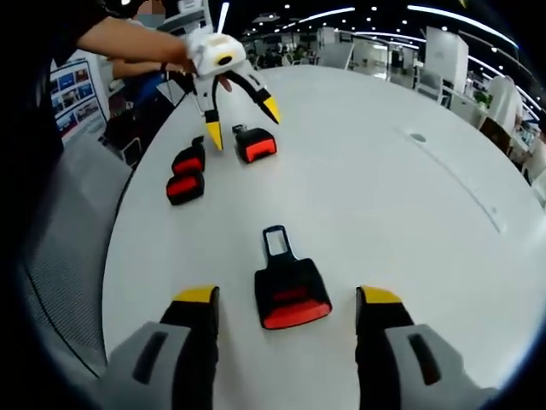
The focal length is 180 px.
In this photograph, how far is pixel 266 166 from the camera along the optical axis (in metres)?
0.243

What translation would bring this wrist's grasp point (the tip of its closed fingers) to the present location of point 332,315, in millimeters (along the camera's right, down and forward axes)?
(36, 20, -9)

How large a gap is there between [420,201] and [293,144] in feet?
0.673

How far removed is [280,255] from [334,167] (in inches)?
5.70

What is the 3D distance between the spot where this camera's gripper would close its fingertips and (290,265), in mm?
21

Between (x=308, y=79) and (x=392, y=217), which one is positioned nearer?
(x=392, y=217)

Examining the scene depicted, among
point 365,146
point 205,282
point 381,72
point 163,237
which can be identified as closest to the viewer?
point 205,282

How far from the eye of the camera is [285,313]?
100 mm

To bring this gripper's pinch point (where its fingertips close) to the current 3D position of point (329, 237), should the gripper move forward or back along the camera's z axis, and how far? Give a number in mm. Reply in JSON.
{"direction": "forward", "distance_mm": 37}

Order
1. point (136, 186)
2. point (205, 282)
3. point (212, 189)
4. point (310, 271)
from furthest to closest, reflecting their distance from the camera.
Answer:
point (136, 186), point (212, 189), point (205, 282), point (310, 271)

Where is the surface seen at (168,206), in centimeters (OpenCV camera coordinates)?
(-15.9, -0.4, 22.1)

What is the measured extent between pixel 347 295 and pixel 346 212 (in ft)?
0.282

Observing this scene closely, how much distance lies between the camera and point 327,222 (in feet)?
0.568

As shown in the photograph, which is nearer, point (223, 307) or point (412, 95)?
point (223, 307)

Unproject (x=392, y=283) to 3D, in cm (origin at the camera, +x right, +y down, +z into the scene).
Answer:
(9.7, 6.4, 12.3)

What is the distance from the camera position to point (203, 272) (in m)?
0.153

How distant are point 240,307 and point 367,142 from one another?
29.5 centimetres

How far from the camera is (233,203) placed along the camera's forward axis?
0.676 feet

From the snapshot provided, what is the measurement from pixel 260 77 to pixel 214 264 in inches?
10.93

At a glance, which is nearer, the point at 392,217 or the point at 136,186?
the point at 392,217

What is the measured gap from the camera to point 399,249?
14.1cm

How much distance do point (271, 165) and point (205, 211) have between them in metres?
0.109

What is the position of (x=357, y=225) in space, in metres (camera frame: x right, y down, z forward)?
(0.076, 0.017, 0.166)

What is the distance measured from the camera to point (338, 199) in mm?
190

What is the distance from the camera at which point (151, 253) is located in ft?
0.566

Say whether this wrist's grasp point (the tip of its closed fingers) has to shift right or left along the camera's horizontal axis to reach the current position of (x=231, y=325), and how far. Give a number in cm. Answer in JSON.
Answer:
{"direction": "left", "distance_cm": 4.3}

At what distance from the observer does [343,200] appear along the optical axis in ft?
0.619
